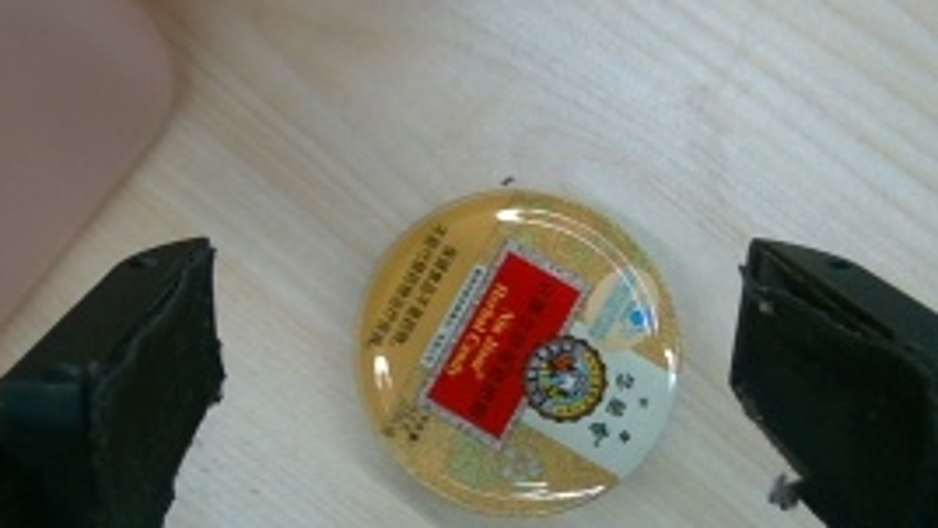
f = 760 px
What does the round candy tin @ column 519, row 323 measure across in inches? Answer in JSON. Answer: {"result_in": 2.6}
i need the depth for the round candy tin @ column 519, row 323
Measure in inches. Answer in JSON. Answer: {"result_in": 6.4}
